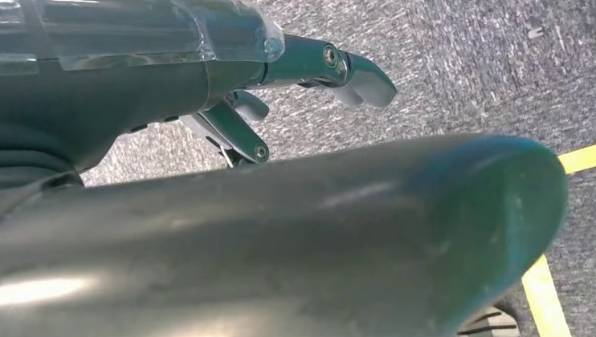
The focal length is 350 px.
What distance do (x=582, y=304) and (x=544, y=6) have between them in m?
0.355

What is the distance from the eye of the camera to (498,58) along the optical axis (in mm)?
393

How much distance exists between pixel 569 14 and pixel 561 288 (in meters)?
0.320

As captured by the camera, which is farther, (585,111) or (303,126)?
(303,126)

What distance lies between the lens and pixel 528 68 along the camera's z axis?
0.381 metres

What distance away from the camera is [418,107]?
44.0cm

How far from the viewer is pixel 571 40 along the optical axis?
1.180 ft

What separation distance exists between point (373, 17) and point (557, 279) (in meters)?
0.402

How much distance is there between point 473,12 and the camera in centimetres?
39.3

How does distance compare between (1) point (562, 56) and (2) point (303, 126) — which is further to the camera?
(2) point (303, 126)

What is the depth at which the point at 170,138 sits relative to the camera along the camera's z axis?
0.637 meters

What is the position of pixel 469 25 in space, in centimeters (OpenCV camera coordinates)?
(20.4, -17.1, 39.8)

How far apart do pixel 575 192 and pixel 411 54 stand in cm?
25.3

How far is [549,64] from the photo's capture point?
0.373 m

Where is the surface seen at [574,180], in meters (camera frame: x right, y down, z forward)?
(0.321, 0.014, 0.383)

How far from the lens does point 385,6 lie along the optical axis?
0.431 m

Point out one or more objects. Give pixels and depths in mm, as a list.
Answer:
- carpet floor (471, 61): 405 mm
